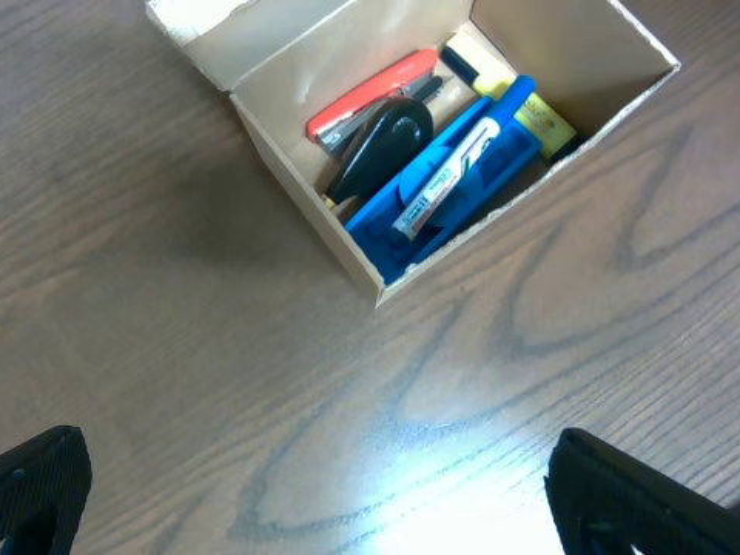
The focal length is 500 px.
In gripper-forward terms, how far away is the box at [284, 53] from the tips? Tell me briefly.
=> Looking down the gripper's axis, the fingertips are behind the box at [284, 53] by 22.3 cm.
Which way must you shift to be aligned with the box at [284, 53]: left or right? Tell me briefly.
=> In this image, the box at [284, 53] sits on the gripper's left.
